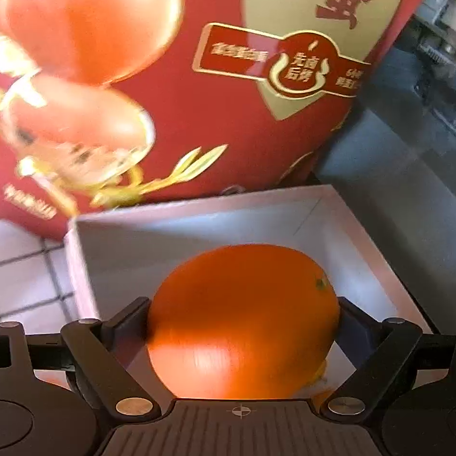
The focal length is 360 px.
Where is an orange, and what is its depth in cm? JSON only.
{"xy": [242, 322], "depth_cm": 10.9}
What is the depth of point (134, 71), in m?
0.15
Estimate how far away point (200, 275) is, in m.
0.12
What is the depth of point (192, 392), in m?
0.11
